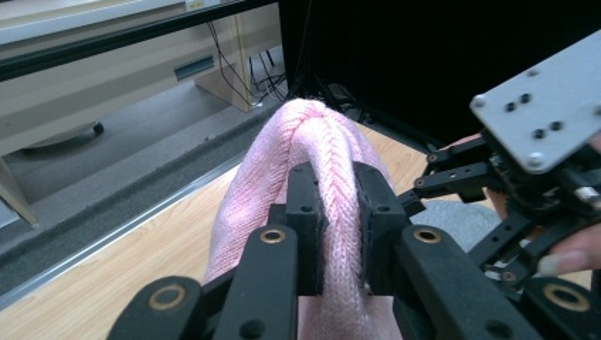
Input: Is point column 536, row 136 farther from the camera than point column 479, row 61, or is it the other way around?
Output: point column 479, row 61
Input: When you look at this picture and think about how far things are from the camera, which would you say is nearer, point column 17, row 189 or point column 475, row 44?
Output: point column 475, row 44
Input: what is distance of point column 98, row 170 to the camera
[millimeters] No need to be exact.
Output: approx. 1499 mm
